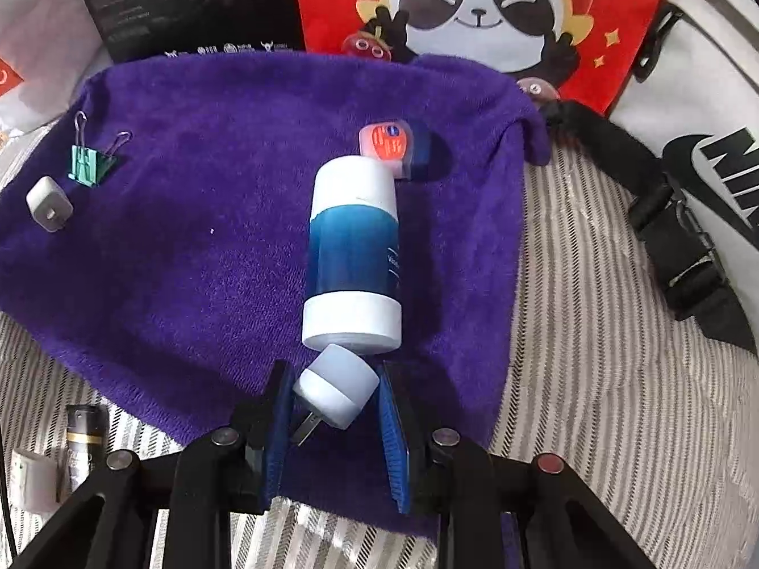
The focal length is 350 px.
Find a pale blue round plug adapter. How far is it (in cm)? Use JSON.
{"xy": [340, 390], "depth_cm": 11.1}
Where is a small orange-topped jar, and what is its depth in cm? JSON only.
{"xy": [388, 142], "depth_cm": 16.1}
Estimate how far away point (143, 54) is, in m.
0.238
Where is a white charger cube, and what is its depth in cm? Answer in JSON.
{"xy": [48, 203], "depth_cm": 17.1}
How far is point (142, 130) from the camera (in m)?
0.216
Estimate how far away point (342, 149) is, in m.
0.185
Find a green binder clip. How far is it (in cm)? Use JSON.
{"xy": [88, 163], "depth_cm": 19.0}
